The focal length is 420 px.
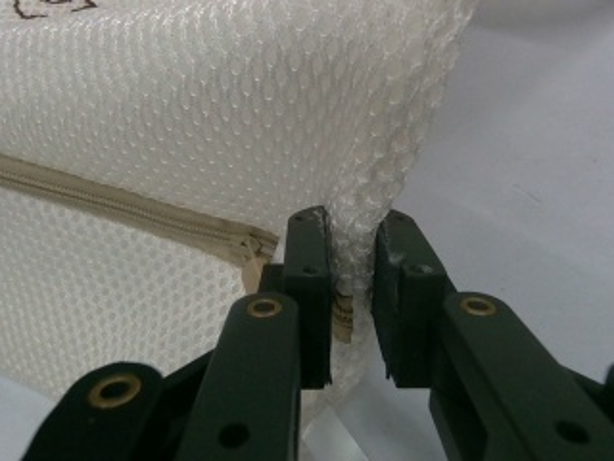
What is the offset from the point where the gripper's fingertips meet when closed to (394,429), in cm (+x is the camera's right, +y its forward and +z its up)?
(1.2, 0.9, -5.2)

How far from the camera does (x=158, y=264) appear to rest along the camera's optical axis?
140 mm

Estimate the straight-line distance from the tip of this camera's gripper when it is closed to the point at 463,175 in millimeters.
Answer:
60

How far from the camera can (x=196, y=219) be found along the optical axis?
13.9 centimetres

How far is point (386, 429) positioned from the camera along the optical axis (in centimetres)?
12.1

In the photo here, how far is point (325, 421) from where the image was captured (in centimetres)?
11.9

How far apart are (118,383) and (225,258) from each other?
0.238ft

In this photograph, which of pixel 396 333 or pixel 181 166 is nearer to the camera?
pixel 396 333

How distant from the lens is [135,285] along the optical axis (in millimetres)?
142

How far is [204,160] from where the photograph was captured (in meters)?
0.13

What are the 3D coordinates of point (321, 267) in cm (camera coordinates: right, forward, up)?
(0.3, 7.7, -0.7)

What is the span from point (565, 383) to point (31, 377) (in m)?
0.17

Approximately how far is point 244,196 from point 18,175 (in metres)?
0.10

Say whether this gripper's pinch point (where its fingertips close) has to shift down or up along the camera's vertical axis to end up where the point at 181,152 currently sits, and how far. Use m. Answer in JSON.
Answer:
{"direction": "up", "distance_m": 0.031}

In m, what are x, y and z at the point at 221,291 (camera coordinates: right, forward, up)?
(-0.026, 0.128, -0.018)

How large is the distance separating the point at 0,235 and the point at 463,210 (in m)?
0.17

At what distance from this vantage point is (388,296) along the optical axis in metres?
0.08

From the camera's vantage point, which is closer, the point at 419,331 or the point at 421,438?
the point at 419,331

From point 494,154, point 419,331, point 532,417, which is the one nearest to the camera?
point 532,417

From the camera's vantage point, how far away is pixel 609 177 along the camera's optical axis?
13.1 centimetres

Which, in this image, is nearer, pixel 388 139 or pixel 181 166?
pixel 388 139

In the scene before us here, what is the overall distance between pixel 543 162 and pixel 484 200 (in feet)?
0.08

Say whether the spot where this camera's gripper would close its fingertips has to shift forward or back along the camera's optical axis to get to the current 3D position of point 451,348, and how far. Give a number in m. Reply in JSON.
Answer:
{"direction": "back", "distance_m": 0.046}

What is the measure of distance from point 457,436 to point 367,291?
0.118 feet

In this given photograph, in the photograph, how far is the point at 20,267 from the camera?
0.531 feet

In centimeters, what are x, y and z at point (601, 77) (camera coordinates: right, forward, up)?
(10.7, 14.6, 5.5)

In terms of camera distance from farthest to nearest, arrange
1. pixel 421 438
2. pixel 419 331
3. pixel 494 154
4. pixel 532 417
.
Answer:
1. pixel 494 154
2. pixel 421 438
3. pixel 419 331
4. pixel 532 417
